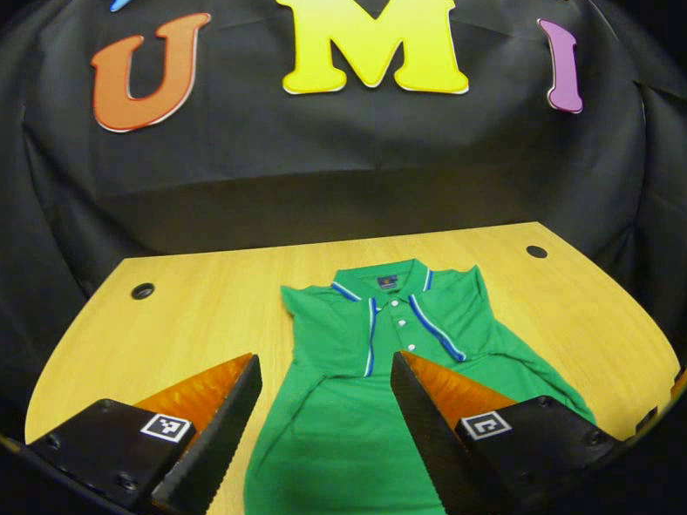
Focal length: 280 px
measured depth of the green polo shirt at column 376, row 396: 10.5in
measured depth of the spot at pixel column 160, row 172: 17.3in
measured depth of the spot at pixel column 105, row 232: 19.7in
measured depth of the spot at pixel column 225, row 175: 18.2in
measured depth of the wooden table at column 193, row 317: 15.3in
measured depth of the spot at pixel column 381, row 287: 17.7in
